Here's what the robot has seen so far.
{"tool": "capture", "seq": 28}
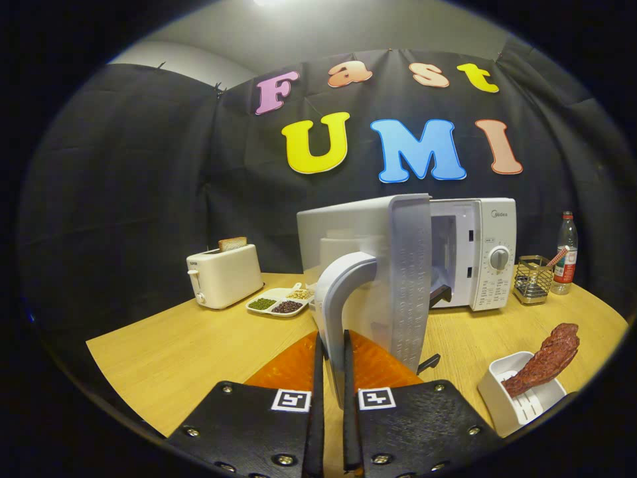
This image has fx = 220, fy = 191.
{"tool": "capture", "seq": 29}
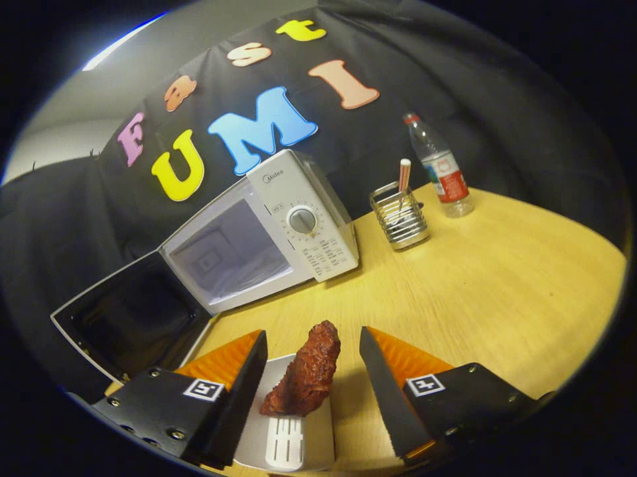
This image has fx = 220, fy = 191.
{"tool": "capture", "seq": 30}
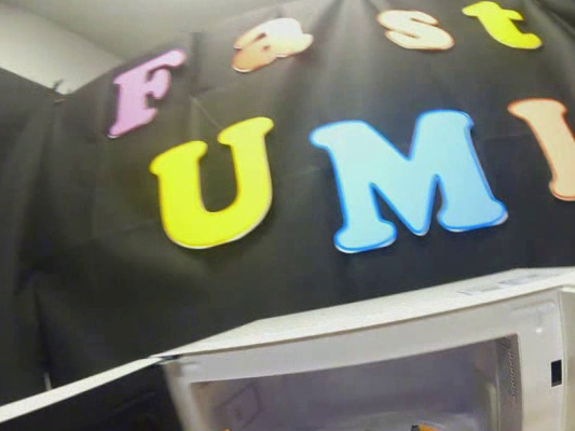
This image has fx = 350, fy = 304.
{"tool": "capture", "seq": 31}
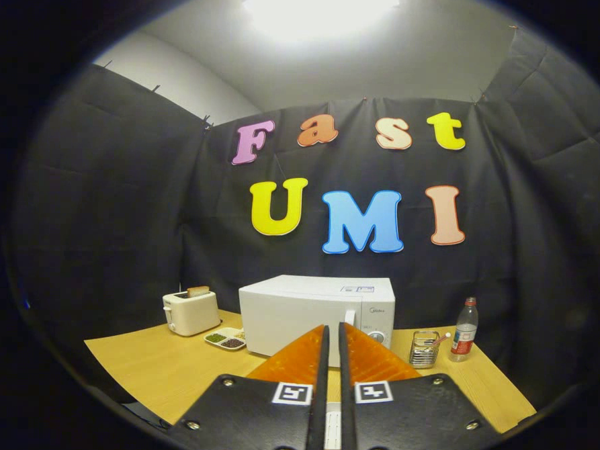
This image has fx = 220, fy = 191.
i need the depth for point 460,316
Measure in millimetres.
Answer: 396
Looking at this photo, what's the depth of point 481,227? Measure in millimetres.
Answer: 705
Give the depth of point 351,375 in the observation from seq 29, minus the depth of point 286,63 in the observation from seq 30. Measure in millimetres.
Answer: -693
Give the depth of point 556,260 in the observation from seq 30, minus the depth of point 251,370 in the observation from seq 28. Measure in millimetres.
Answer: 262
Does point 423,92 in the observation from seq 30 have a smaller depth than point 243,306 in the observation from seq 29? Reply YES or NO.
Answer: NO.
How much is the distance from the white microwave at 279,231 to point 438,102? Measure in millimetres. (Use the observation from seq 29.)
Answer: 778
